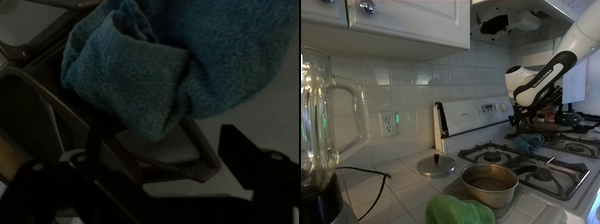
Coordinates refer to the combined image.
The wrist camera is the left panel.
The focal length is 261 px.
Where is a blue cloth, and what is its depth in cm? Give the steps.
Pixel: (130, 71)
Edge pixels: (63, 58), (282, 58)
Span in the image = 282 - 63 = 219 px
Real span ~ 17.4 cm
Depth = focal length * real span / span in the image = 261 * 17.4 / 219 = 20.7 cm
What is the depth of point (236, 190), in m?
0.329
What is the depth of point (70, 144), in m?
0.352
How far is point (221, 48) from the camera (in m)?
0.188
